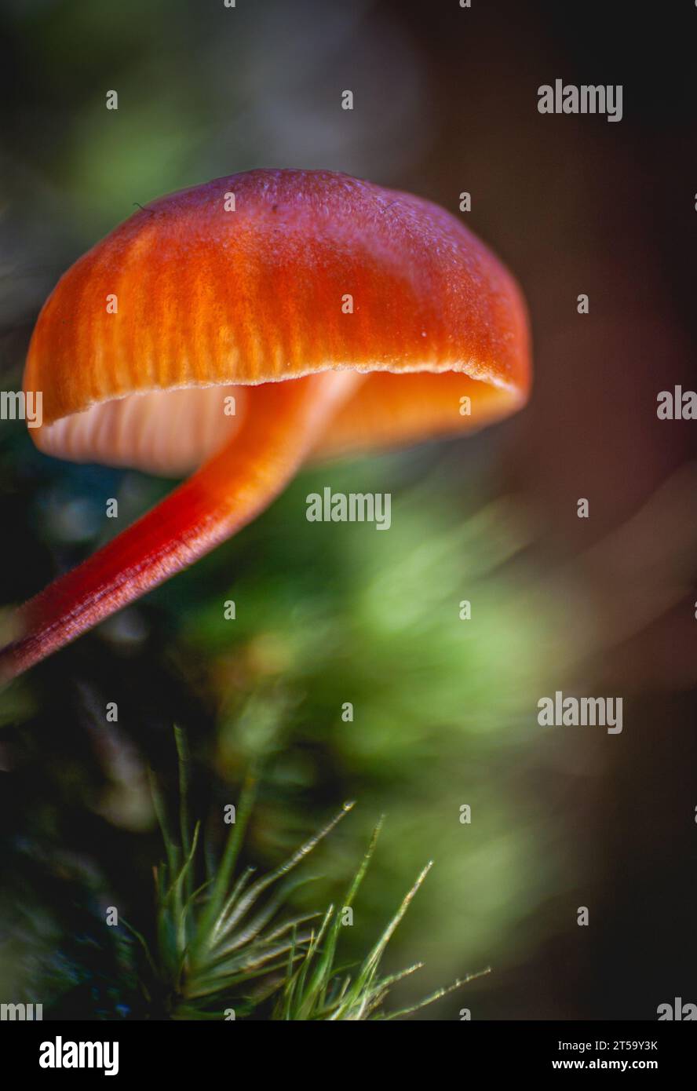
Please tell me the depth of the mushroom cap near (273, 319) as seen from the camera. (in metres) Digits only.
0.035
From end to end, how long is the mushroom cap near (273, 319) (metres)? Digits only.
0.019
